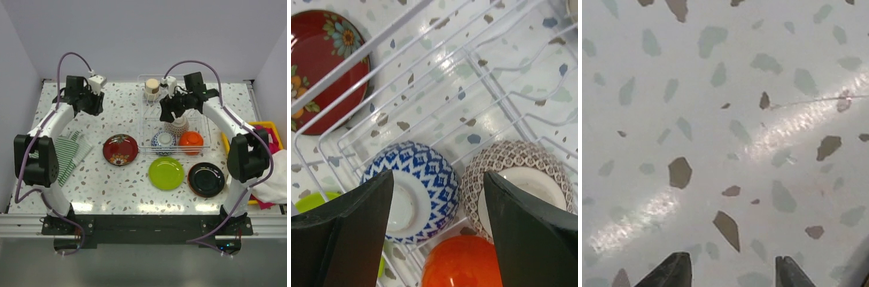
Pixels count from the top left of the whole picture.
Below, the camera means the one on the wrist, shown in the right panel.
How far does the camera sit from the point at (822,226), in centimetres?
Approximately 26.7 centimetres.

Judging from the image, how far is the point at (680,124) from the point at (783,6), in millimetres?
Approximately 95 millimetres.

